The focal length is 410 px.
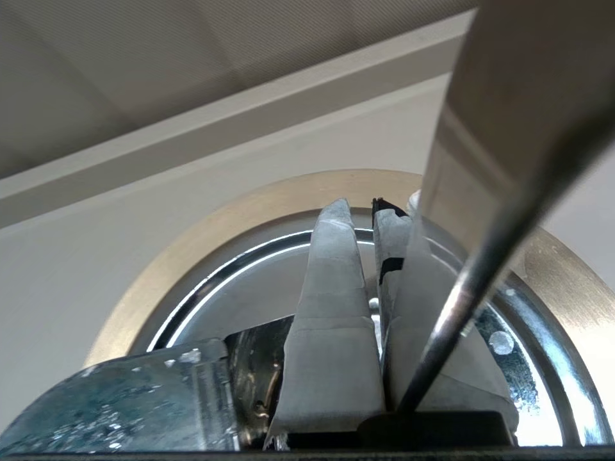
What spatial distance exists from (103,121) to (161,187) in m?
0.05

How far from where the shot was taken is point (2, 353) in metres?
0.25

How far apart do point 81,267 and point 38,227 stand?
1.75 inches

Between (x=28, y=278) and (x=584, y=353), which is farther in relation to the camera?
(x=28, y=278)

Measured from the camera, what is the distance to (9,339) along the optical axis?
0.820 ft

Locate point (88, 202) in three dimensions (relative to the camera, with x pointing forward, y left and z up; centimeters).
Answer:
(27.5, 14.2, 1.9)

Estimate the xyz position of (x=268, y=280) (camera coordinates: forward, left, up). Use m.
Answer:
(0.223, 0.021, -0.027)

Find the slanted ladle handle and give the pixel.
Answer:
[483, 275]

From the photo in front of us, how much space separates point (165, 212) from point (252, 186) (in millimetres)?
58

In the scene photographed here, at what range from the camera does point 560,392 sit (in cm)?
17.1

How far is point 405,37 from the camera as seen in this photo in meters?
0.23

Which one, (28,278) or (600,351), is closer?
(600,351)

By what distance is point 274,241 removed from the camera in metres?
0.23

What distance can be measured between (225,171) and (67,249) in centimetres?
11.3

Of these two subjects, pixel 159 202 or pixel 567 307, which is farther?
pixel 159 202

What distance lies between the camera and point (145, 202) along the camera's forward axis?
0.27 metres

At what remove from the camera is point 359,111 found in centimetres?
25.1

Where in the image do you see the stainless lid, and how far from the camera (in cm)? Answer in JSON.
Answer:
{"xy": [254, 282], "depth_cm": 22.5}

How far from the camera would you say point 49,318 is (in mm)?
253
